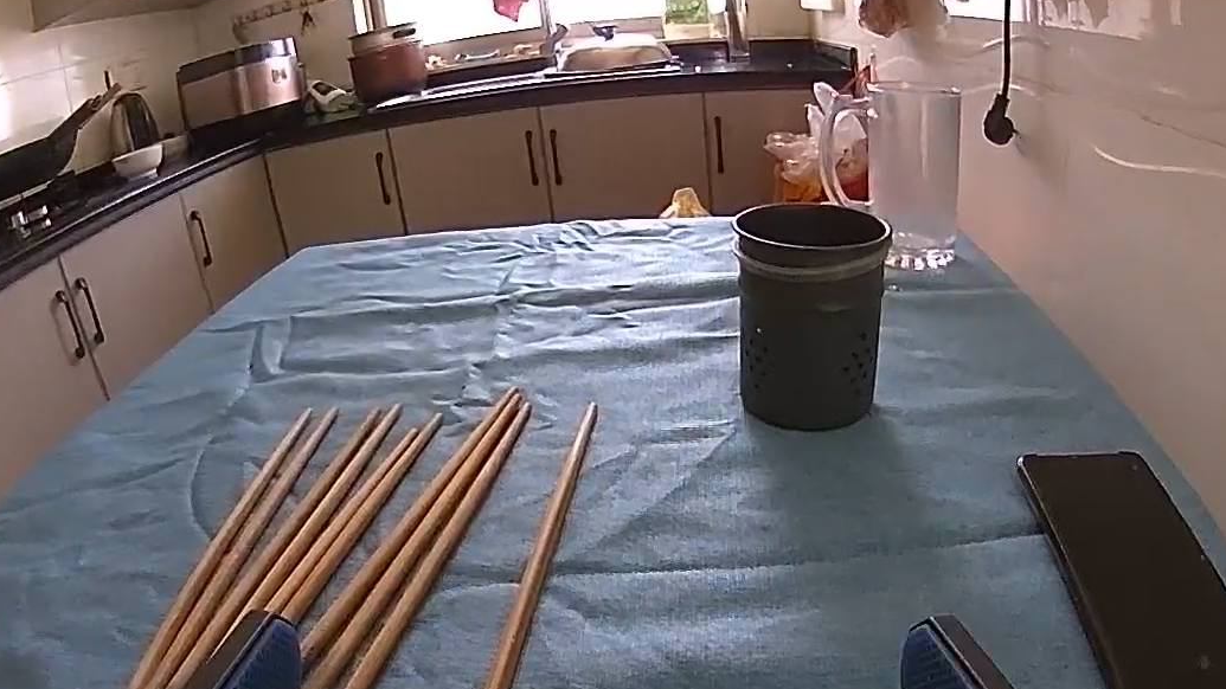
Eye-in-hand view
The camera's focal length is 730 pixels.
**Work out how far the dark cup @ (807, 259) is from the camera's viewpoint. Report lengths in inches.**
12.5 inches, roughly.

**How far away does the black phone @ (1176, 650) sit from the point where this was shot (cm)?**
Depth: 19.4 centimeters.

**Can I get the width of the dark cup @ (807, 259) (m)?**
About 0.070 meters.

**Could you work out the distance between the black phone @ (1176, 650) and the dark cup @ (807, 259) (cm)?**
23.2 centimeters

